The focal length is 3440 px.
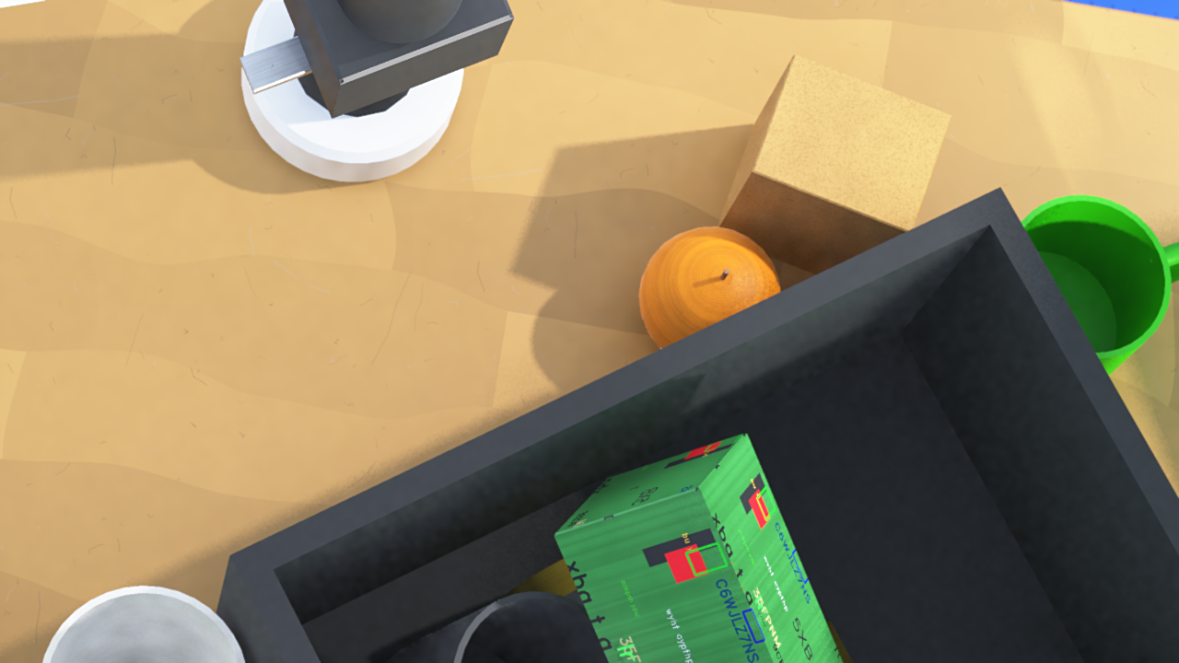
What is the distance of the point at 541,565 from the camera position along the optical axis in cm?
161.6

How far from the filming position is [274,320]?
163.4 cm

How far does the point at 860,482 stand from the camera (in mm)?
1652

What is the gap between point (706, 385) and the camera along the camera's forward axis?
1537 millimetres

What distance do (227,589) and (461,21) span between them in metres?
0.372

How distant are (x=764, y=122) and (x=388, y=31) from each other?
49.0 cm

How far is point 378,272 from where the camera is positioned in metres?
1.649

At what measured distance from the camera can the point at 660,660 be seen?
145.2cm

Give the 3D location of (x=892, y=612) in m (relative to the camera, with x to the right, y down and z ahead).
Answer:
(0.144, 0.134, 1.636)

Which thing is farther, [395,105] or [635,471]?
[395,105]

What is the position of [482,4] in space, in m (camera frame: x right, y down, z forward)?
(-0.037, -0.113, 1.189)

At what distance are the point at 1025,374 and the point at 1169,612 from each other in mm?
125

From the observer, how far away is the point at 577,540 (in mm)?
1448

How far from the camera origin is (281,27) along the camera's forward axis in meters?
1.640

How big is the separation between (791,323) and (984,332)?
4.80 inches

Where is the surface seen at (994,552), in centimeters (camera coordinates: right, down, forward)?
(19.4, 10.6, 165.2)

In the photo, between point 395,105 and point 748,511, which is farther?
point 395,105

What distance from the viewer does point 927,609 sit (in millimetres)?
1639

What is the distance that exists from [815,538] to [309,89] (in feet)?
1.053

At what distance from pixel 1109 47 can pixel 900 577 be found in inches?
11.93

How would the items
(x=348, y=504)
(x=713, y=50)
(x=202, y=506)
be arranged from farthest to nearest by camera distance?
(x=713, y=50) > (x=202, y=506) > (x=348, y=504)

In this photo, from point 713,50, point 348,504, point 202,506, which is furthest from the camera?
point 713,50
